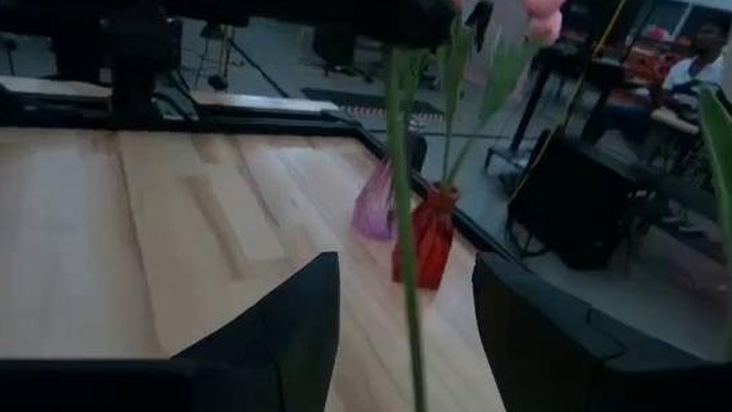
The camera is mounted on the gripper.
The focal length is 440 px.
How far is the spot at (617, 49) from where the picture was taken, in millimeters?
2422
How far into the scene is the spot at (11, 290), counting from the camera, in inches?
13.3
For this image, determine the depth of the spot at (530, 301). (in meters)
0.078
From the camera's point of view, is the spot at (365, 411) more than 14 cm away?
yes
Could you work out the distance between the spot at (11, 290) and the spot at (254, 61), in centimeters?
392.4
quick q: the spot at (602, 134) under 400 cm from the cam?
yes
